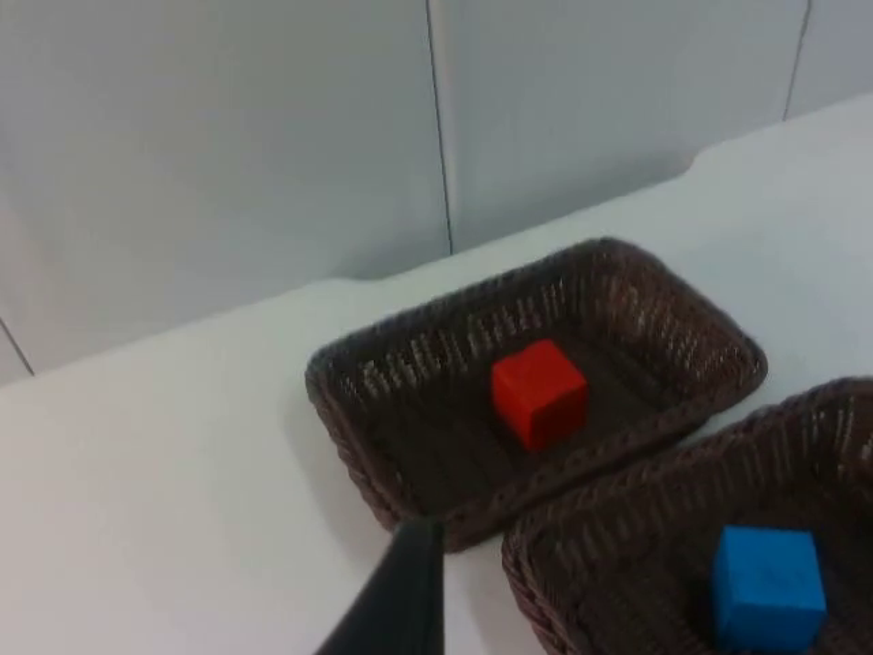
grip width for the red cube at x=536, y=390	2.5 inches
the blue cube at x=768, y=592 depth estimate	18.1 inches
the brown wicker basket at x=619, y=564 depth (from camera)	21.0 inches
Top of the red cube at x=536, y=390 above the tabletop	2.8 inches
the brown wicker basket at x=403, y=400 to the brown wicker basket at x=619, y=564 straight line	8.1 inches
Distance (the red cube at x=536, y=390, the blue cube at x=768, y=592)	7.5 inches
